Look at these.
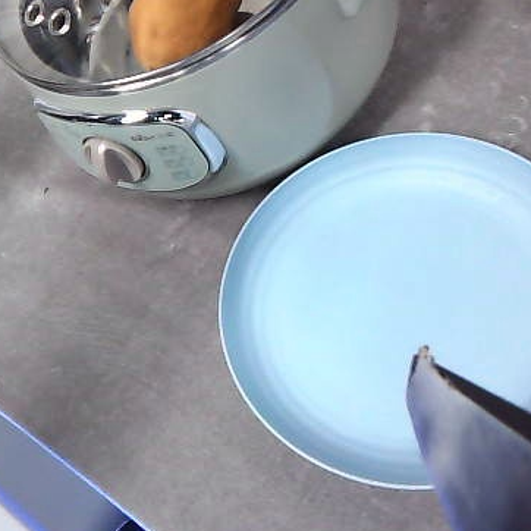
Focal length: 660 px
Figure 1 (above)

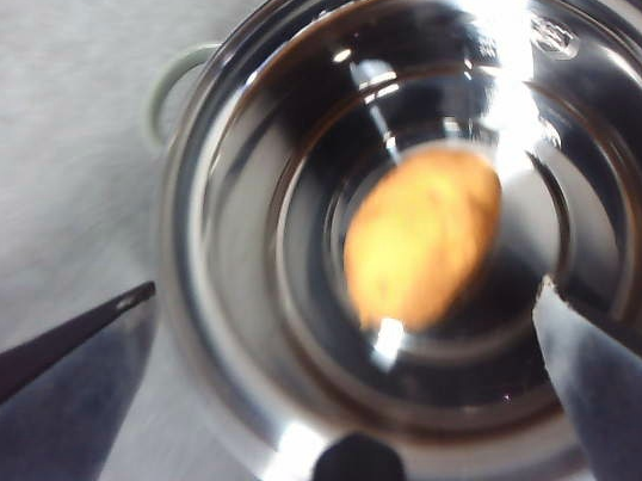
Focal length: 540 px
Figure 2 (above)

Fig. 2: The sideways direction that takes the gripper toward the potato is right.
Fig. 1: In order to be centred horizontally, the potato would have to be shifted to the right.
